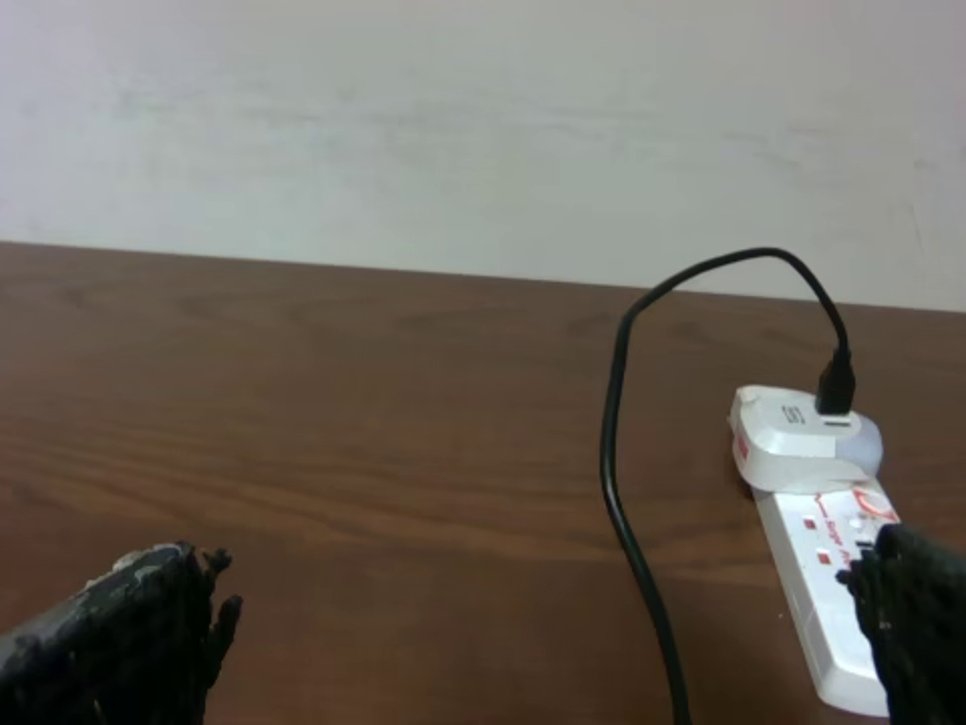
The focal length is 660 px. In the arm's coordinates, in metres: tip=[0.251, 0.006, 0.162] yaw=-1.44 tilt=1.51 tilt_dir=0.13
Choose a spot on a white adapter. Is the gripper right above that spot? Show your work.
White adapter: at (806, 454)
Going straight down, the gripper lands: below the picture
Gap right in the picture ≈ 0.146 m
Gap up in the picture ≈ 0.203 m
Picture right, in the arm's axes = (cos(yaw), sin(yaw)) = (cos(-1.44), sin(-1.44)) = (0.130, -0.991)
Picture up, in the arm's axes = (-sin(yaw), cos(yaw)) = (0.991, 0.130)
Move = gap right × picture right + gap up × picture up = 0.146 × (0.130, -0.991) + 0.203 × (0.991, 0.130) = (0.220, -0.118) m
New position = tip + move = (0.251, 0.006) + (0.220, -0.118) = (0.471, -0.112) m
Length of the move = √(0.220² + (-0.118)²) = 0.250 m
Lined up (within 0.02 m)? 0.250 ≥ 0.02, so no
